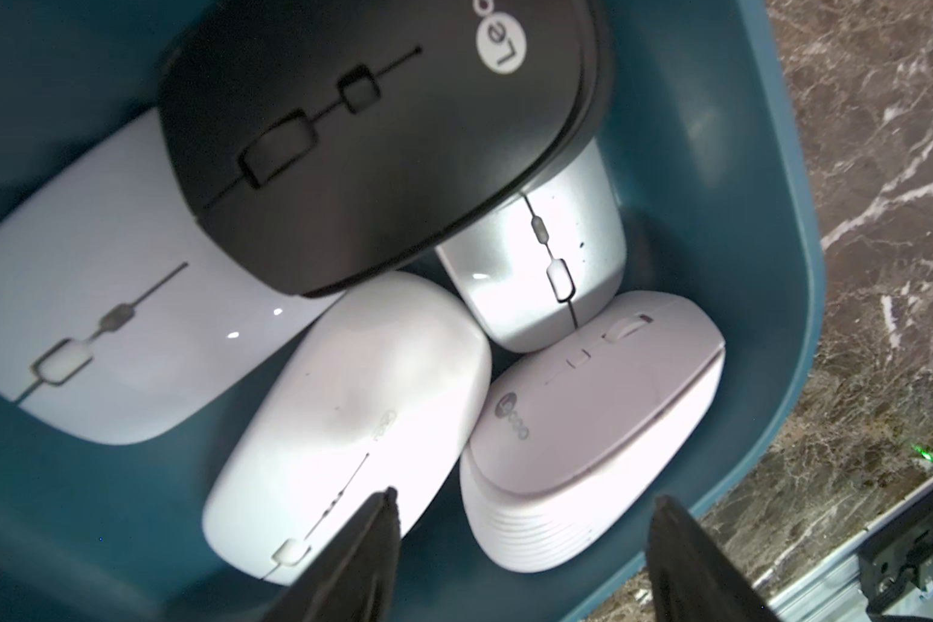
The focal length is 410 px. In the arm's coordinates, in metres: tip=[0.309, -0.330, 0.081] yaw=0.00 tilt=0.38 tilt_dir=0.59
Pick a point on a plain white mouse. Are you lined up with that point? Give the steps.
Plain white mouse: pixel (536, 261)
Where the gripper would land: (491, 439)
Error right in the image: about 0.017 m
Error up in the image: about 0.048 m
Image right, in the arm's axes = (cos(yaw), sin(yaw)) = (cos(0.00), sin(0.00)) = (1.000, 0.000)
Image up, in the arm's axes = (-sin(yaw), cos(yaw)) = (0.000, 1.000)
Move = error right * image right + error up * image up = 0.017 * (1.000, 0.000) + 0.048 * (0.000, 1.000) = (0.017, 0.048) m
Goal = tip + move = (0.309, -0.330) + (0.017, 0.048) = (0.326, -0.282) m
Length of the move = sqrt(0.017^2 + 0.048^2) = 0.051 m
Lined up (within 0.02 m)? 0.051 >= 0.02, so no
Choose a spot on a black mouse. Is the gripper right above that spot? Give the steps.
Black mouse: pixel (391, 78)
Where the gripper would land: (491, 439)
Error right in the image: about -0.022 m
Error up in the image: about 0.088 m
Image right, in the arm's axes = (cos(yaw), sin(yaw)) = (cos(0.00), sin(0.00)) = (1.000, 0.000)
Image up, in the arm's axes = (-sin(yaw), cos(yaw)) = (0.000, 1.000)
Move = error right * image right + error up * image up = -0.022 * (1.000, 0.000) + 0.088 * (0.000, 1.000) = (-0.022, 0.088) m
Goal = tip + move = (0.309, -0.330) + (-0.022, 0.088) = (0.287, -0.242) m
Length of the move = sqrt((-0.022)^2 + 0.088^2) = 0.091 m
Lined up (within 0.02 m)? 0.091 >= 0.02, so no
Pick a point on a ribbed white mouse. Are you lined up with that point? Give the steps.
Ribbed white mouse: pixel (592, 412)
Where the gripper would land: (491, 439)
Error right in the image: about 0.027 m
Error up in the image: about 0.010 m
Image right, in the arm's axes = (cos(yaw), sin(yaw)) = (cos(0.00), sin(0.00)) = (1.000, 0.000)
Image up, in the arm's axes = (-sin(yaw), cos(yaw)) = (0.000, 1.000)
Move = error right * image right + error up * image up = 0.027 * (1.000, 0.000) + 0.010 * (0.000, 1.000) = (0.027, 0.010) m
Goal = tip + move = (0.309, -0.330) + (0.027, 0.010) = (0.336, -0.320) m
Length of the move = sqrt(0.027^2 + 0.010^2) = 0.029 m
Lined up (within 0.02 m)? 0.029 >= 0.02, so no
